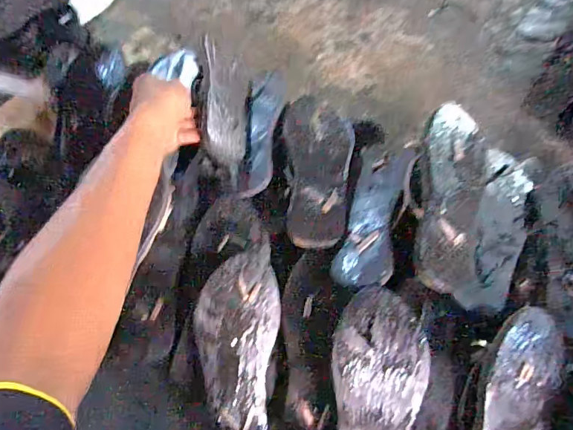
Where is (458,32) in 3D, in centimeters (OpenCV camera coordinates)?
(37.7, -39.6, 97.2)

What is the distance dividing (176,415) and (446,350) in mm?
310

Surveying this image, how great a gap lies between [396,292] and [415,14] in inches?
31.21

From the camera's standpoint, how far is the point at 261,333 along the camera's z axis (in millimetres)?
462

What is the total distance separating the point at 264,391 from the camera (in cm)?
46.5

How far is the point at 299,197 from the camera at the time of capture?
53.9 cm

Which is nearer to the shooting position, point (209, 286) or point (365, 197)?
point (209, 286)

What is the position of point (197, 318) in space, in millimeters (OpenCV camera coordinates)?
(-102, 119, 461)

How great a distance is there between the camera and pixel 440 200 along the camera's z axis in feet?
1.594

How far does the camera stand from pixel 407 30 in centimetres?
98.0

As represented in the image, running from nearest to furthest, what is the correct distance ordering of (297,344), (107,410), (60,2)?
(107,410) < (297,344) < (60,2)

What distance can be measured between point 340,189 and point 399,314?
0.181 metres

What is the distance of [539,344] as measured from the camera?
424 mm

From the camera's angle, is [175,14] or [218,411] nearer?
[218,411]

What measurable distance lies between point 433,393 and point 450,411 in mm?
24

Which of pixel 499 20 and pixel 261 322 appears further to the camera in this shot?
pixel 499 20

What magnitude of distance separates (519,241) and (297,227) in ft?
0.871

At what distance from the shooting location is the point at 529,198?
536 mm

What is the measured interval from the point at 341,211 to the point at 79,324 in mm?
336

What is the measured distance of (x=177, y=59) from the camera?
66.7 centimetres

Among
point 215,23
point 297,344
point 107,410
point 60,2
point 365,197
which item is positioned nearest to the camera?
point 107,410

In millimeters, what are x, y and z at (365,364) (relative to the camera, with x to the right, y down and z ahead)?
(81, 156, 421)

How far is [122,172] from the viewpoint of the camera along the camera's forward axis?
1.178 feet
